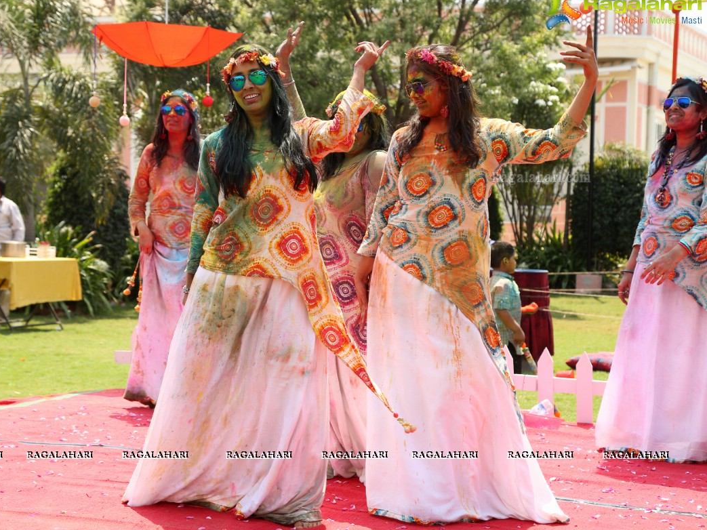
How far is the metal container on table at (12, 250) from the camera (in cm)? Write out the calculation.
Edge pixels: (1, 249), (26, 250)
True span ~ 31.7 cm
Span in pixels = sqrt((26 - 1)**2 + (250 - 249)**2) = 25 px
Focal length ~ 930 px
Depth = focal length * true span / span in pixels = 930 * 31.7 / 25 = 1179.2 cm
